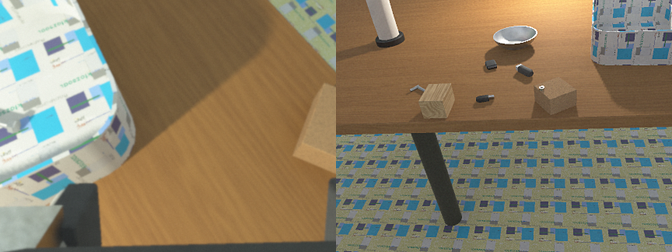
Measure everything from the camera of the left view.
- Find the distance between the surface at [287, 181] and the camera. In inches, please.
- Relative to the camera, the surface at [287, 181] sits at a depth of 13.2 inches.
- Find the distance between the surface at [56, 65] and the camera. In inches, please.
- Relative to the camera, the surface at [56, 65] sits at a depth of 15.7 inches.
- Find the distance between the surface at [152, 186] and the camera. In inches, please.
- Relative to the camera, the surface at [152, 186] sits at a depth of 13.6 inches.
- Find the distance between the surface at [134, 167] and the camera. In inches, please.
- Relative to the camera, the surface at [134, 167] sits at a depth of 14.0 inches.
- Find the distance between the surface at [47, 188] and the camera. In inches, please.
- Relative to the camera, the surface at [47, 188] sits at a depth of 12.4 inches.
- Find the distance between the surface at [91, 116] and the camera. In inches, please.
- Relative to the camera, the surface at [91, 116] sits at a depth of 14.7 inches.
